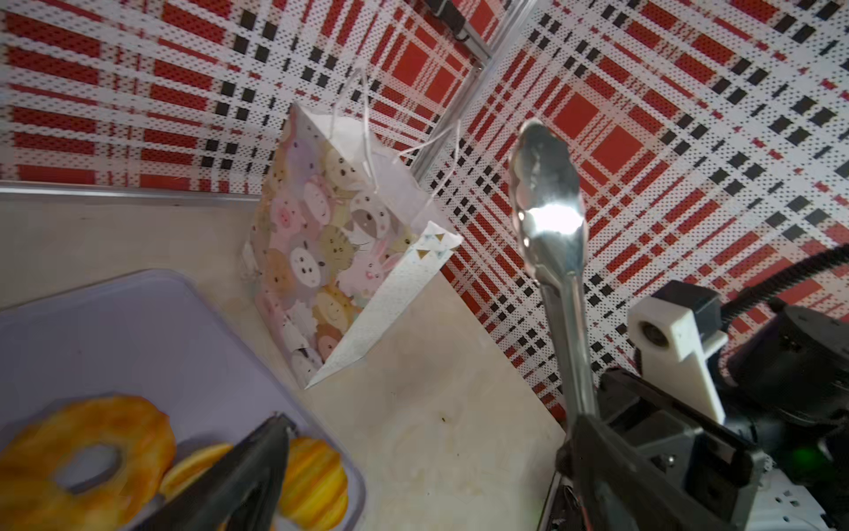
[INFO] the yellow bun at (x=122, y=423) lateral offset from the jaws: 27.3 cm left
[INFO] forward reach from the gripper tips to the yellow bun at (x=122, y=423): 12.0 cm
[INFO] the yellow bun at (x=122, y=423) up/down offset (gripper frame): 15.0 cm down
